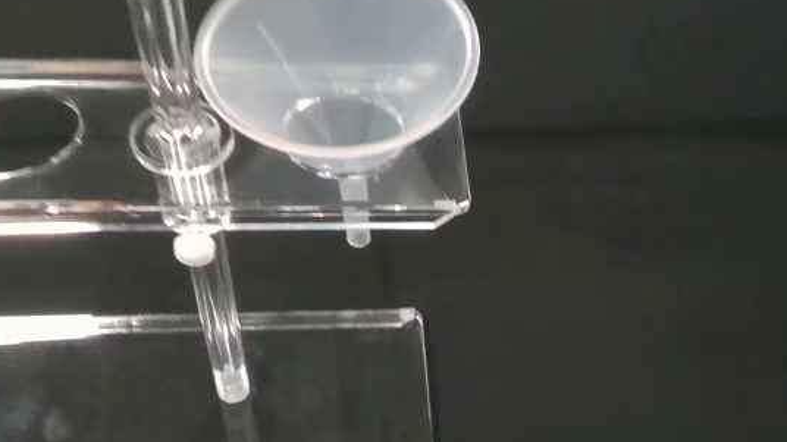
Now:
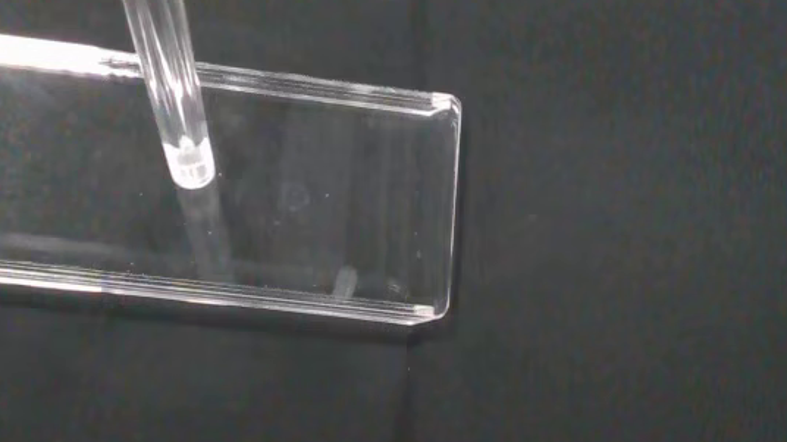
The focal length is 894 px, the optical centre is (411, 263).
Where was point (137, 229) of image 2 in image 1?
[196, 438]
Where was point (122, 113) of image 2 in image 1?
[175, 357]
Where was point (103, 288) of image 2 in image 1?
out of view
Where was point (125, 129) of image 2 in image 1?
[179, 368]
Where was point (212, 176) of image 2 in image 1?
[248, 391]
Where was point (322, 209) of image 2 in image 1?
[329, 403]
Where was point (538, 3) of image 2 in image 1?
[465, 235]
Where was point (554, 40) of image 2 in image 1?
[481, 259]
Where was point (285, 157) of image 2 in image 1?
[298, 370]
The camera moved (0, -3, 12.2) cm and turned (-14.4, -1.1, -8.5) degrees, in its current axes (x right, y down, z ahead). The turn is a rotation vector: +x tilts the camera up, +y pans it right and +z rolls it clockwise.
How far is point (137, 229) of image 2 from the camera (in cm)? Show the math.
Same point in image 1: (196, 438)
Lens distortion: small
Corrected for the turn = (196, 438) rotated by (14.4, 1.1, 8.5) degrees = (210, 180)
Disparity in x = 210 - 137 = 73 px
Pixels from centre = 210 - 411 = -201 px
Depth = (focal length × move right - pixels from centre × move ahead) / disparity = (894 × 0 - (-201) × 12.2) / 73 = (0 - (-2452.2)) / 73 = 2452.2 / 73 = 33.6 cm
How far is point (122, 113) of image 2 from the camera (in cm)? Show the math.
Same point in image 1: (175, 357)
Lens distortion: small
Corrected for the turn = (175, 357) rotated by (14.4, 1.1, 8.5) degrees = (196, 97)
Disparity in x = 196 - 122 = 74 px
Pixels from centre = 196 - 411 = -215 px
Depth = (focal length × move right - pixels from centre × move ahead) / disparity = (894 × 0 - (-215) × 12.2) / 74 = (0 - (-2623)) / 74 = 2623 / 74 = 35.4 cm
